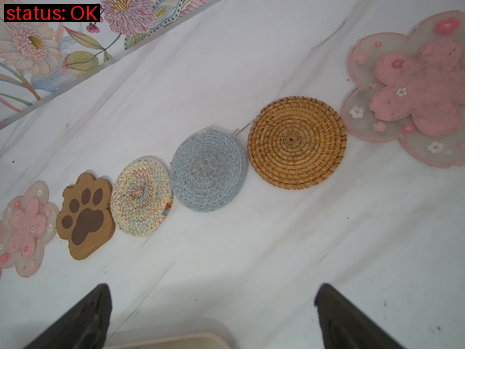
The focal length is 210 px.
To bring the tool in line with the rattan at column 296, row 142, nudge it right.
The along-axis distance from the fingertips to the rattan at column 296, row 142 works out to 0.172 metres.
